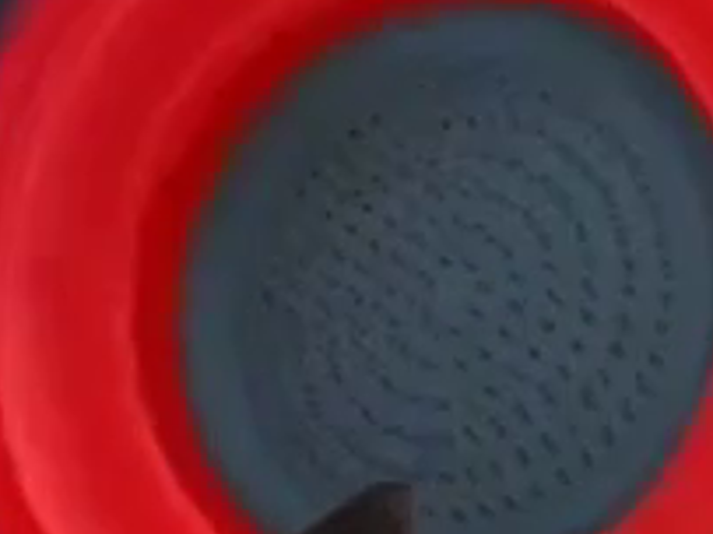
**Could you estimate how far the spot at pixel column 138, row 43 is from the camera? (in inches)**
10.0 inches

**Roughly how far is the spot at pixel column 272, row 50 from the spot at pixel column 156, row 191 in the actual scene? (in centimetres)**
4.2 centimetres

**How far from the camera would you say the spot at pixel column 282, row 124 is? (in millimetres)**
277 millimetres

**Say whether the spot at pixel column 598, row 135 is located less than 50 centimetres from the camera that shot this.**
Yes

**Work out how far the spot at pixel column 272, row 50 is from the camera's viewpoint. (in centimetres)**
26.7 centimetres

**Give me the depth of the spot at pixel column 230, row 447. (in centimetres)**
26.3 centimetres

